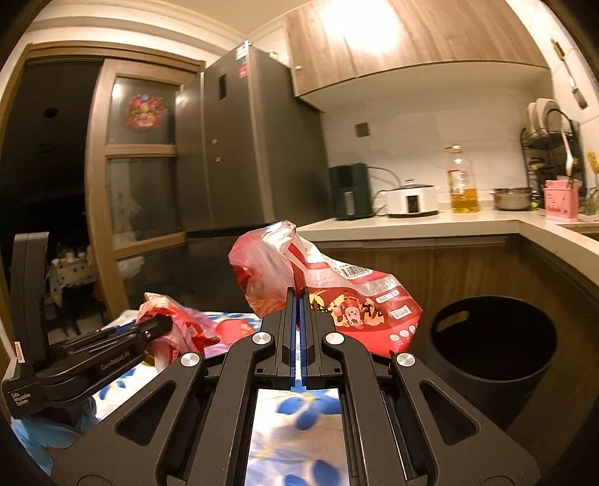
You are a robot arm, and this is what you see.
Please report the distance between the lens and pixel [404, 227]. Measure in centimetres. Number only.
75.7

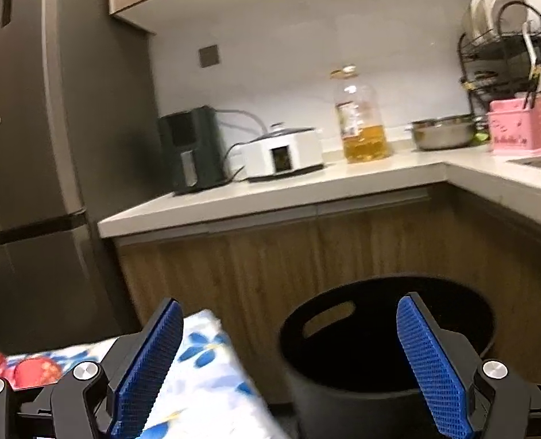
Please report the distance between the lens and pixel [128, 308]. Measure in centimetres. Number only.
102.6

